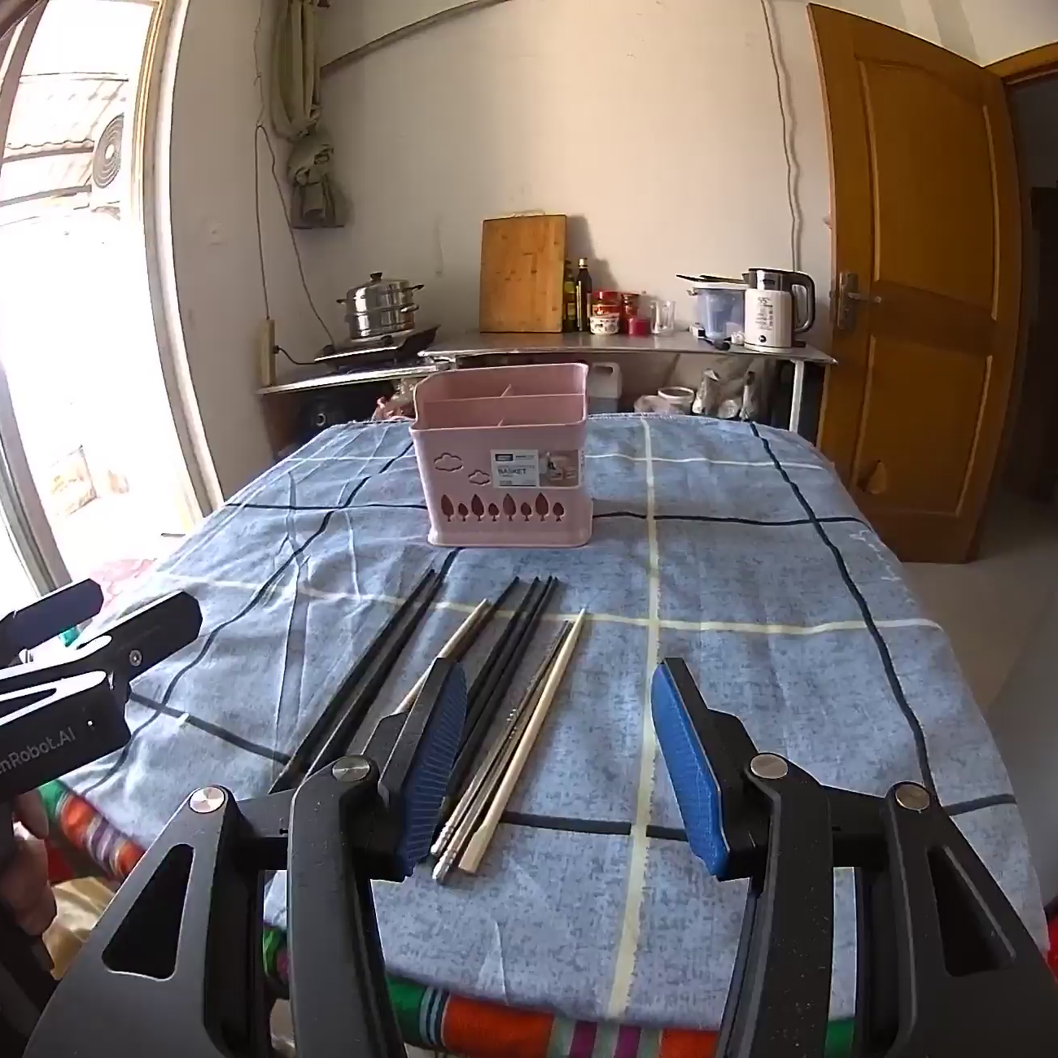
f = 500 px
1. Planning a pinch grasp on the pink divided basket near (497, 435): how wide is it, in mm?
140 mm
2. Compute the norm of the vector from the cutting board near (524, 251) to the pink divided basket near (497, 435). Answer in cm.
149.4 cm
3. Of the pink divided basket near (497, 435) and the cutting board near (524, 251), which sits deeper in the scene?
the cutting board
